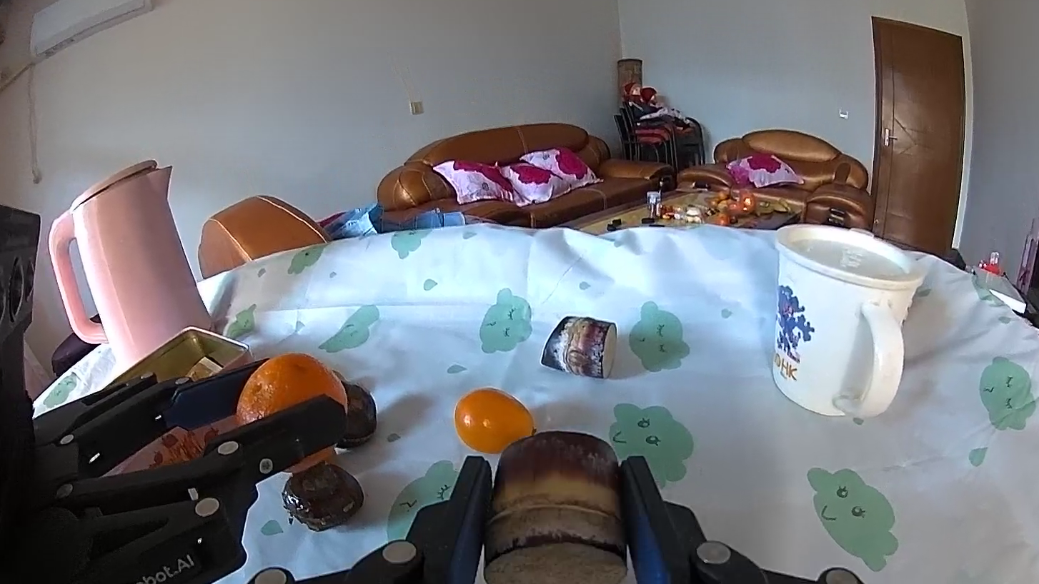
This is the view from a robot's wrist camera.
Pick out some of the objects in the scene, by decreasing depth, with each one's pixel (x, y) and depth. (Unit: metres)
- pink floral pillow: [564, 163], 2.886 m
- pink floral pillow: [755, 170], 2.826 m
- pink floral pillow: [531, 183], 2.537 m
- brown leather sofa: [834, 190], 2.525 m
- pink floral pillow: [471, 181], 2.320 m
- brown leather sofa: [254, 228], 1.146 m
- gold rectangular tin: [174, 359], 0.304 m
- white mug: [845, 296], 0.187 m

